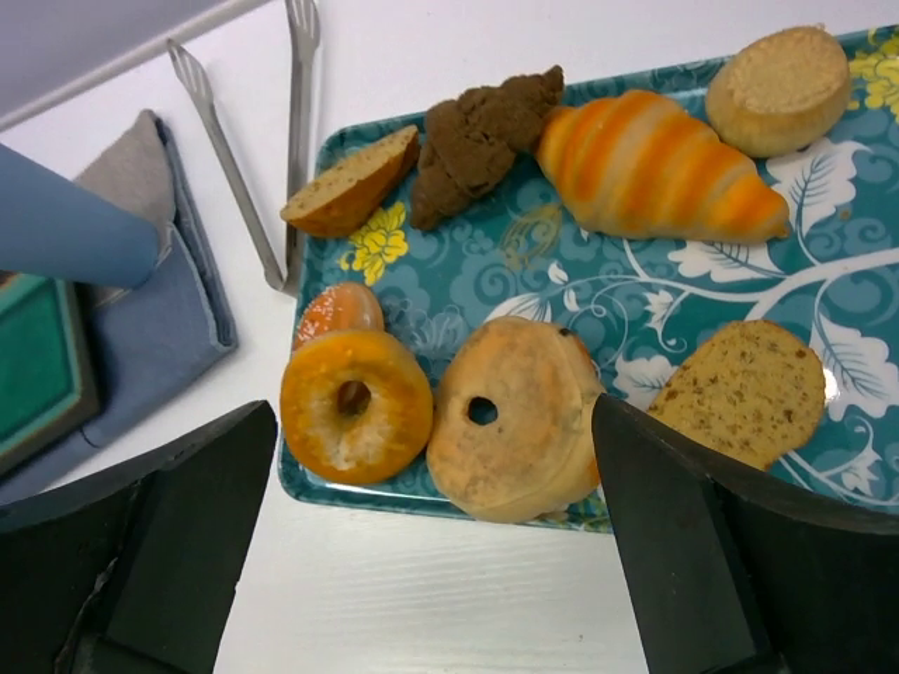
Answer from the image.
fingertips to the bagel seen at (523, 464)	13 cm
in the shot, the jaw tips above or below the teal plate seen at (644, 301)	below
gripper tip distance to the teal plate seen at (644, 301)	20 cm
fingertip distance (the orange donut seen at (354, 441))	17 cm
